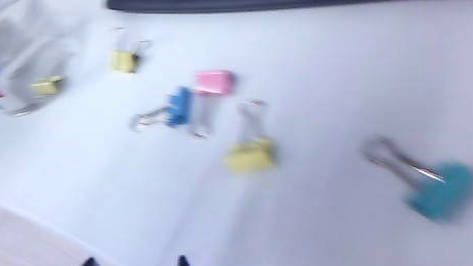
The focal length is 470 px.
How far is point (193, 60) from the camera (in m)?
0.35
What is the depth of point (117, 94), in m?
0.37
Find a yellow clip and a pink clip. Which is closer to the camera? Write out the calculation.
Yellow clip: pixel (48, 87), depth ≈ 41.0 cm
Pink clip: pixel (211, 81), depth ≈ 31.2 cm
Comparison: 31.2 < 41.0
Closer: pink clip
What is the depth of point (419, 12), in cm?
27.1
